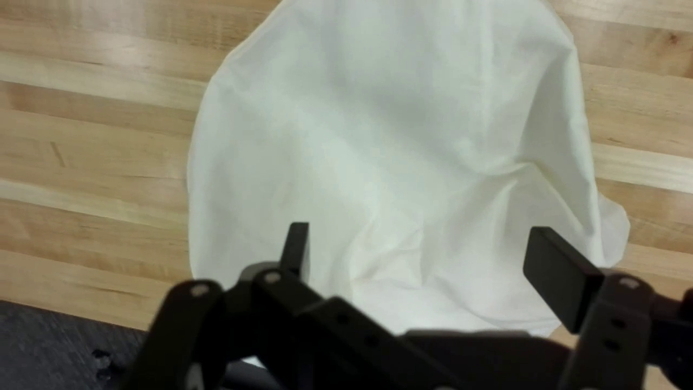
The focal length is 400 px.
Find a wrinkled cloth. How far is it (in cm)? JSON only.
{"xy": [390, 136], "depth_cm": 26.7}
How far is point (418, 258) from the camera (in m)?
0.298
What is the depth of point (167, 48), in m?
0.299
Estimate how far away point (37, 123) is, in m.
0.353
